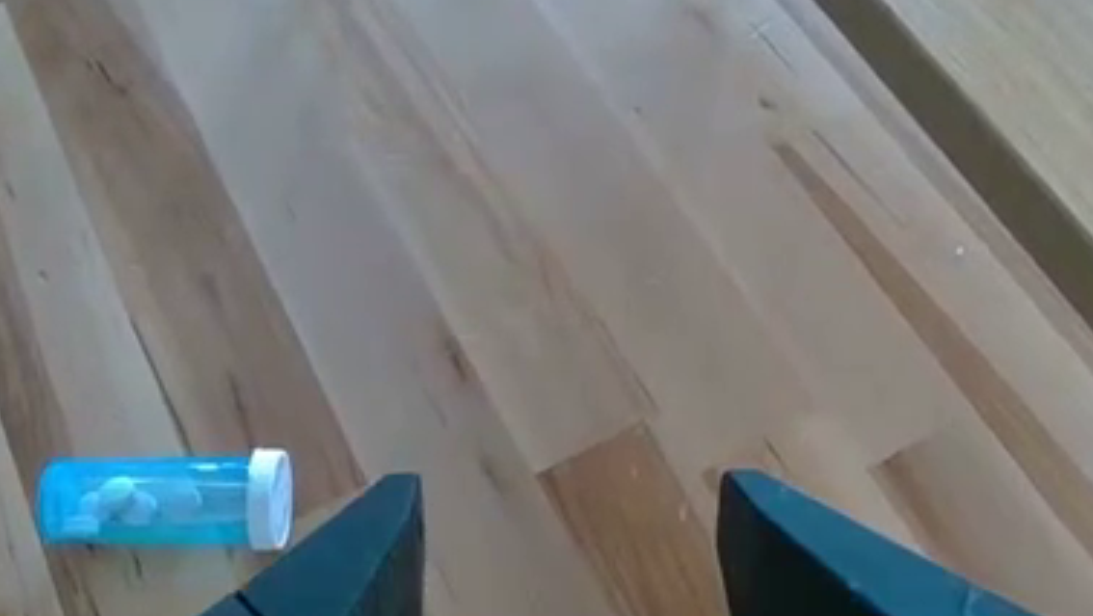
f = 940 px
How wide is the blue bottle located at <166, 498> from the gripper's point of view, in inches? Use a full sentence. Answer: The width across the blue bottle located at <166, 498> works out to 0.9 in.
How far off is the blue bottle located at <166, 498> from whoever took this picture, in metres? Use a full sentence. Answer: From where the picture was taken, the blue bottle located at <166, 498> is about 0.248 m away.
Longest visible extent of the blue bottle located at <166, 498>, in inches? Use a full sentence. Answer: Lengthwise, the blue bottle located at <166, 498> comes in at around 2.6 in.
